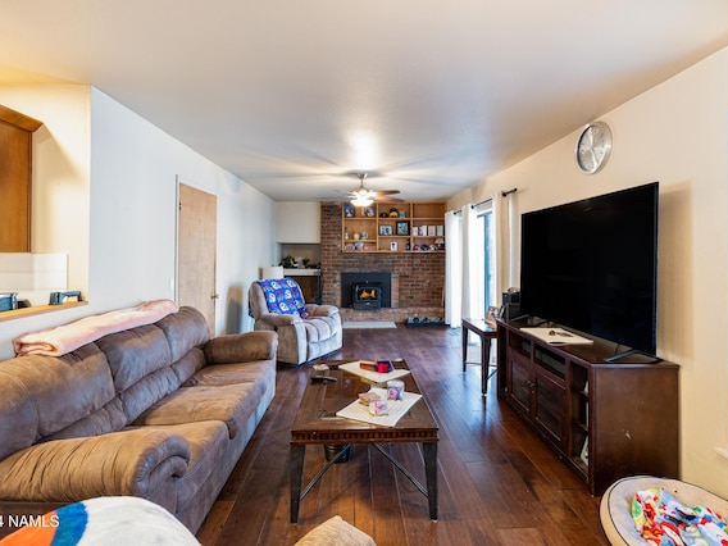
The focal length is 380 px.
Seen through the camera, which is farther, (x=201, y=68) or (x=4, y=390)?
(x=201, y=68)

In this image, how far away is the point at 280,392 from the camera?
12.1 ft

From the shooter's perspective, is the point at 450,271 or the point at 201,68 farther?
the point at 450,271

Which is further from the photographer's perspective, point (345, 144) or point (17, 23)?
point (345, 144)

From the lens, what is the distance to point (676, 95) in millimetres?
2166

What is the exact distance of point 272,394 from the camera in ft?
10.9

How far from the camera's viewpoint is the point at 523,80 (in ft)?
7.44

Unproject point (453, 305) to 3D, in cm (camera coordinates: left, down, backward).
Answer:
(-163, 60, -690)

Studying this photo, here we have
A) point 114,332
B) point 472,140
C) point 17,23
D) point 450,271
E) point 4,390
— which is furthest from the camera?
point 450,271

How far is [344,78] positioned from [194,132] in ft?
5.59

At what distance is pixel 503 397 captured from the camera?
11.5 feet

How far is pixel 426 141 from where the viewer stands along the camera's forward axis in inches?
137

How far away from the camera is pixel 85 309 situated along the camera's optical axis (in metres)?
2.42

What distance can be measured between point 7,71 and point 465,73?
2.65 m

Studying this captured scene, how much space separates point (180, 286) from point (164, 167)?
108 centimetres

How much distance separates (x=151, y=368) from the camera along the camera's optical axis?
7.80 feet

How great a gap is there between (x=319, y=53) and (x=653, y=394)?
262 centimetres

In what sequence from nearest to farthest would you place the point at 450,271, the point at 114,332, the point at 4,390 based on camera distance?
1. the point at 4,390
2. the point at 114,332
3. the point at 450,271

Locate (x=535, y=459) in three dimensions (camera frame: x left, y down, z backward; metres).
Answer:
(-1.13, 1.23, -2.49)

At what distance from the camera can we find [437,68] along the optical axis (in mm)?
2129

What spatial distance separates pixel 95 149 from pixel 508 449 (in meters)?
3.41

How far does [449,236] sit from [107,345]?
18.7 ft

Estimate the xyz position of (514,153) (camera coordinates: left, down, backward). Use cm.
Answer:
(-155, -123, -388)
